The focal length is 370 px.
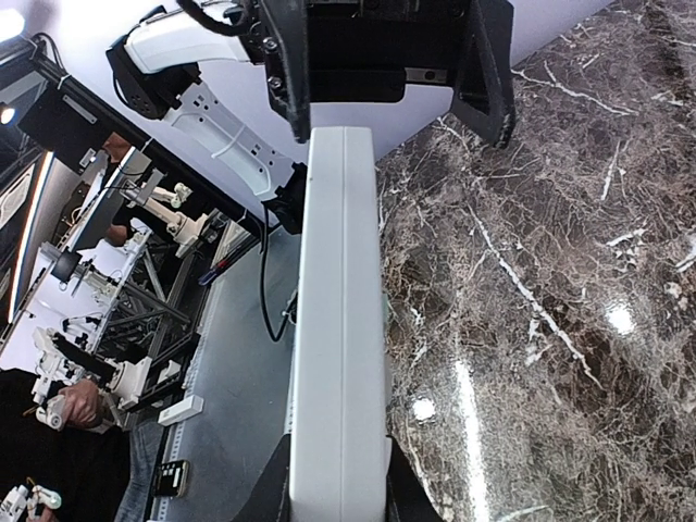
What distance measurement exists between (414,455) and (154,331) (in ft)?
11.83

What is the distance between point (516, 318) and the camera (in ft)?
1.03

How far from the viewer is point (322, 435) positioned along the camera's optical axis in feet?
0.22

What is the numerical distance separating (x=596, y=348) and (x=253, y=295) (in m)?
0.64

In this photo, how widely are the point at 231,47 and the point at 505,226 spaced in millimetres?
333

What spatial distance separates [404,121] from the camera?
0.68 metres

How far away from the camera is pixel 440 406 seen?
32.1cm

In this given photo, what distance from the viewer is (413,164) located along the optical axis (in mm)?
596

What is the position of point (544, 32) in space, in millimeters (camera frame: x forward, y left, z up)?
(493, -358, 399)

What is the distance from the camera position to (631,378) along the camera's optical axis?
20.7cm

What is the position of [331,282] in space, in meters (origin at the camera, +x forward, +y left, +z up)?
(0.086, 0.002, -0.005)

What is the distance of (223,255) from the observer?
108.0 cm

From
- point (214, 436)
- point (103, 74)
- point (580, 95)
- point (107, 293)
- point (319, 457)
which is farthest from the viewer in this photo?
point (107, 293)

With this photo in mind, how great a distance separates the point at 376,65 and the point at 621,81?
0.41m

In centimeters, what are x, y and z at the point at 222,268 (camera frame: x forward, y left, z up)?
(101.2, 32.3, -1.7)

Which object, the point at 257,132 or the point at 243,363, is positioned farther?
the point at 257,132

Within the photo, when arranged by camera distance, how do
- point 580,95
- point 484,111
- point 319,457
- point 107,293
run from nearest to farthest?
point 319,457 → point 484,111 → point 580,95 → point 107,293

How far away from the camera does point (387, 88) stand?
0.587 feet

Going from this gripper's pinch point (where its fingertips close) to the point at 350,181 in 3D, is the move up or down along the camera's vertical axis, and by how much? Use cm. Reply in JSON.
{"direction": "up", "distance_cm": 7.4}

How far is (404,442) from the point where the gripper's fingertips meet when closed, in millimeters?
270

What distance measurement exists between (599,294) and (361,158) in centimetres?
27.2

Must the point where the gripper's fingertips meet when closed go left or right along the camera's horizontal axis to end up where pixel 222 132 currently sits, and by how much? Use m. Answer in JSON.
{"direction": "left", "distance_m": 0.152}

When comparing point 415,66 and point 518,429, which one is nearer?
point 415,66

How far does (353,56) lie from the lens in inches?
6.79

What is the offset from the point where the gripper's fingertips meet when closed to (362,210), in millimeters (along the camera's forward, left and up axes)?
(3, -6, 65)

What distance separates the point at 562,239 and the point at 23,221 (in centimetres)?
573.1

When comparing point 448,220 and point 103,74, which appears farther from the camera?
point 103,74
